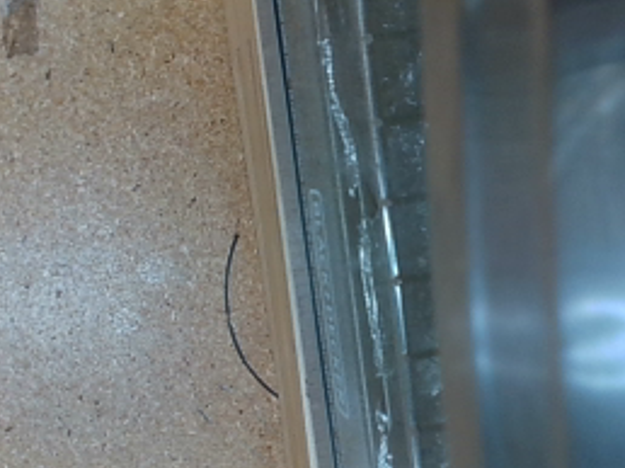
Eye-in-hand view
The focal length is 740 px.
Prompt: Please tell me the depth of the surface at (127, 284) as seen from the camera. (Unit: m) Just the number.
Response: 0.287

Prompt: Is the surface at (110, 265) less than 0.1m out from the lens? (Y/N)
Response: N

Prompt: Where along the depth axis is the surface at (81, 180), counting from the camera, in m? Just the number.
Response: 0.278

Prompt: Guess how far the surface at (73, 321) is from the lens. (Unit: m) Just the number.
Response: 0.284

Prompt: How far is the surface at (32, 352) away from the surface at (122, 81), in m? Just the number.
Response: 0.107

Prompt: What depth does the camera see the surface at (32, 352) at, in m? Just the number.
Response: 0.282

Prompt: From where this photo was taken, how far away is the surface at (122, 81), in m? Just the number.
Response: 0.277

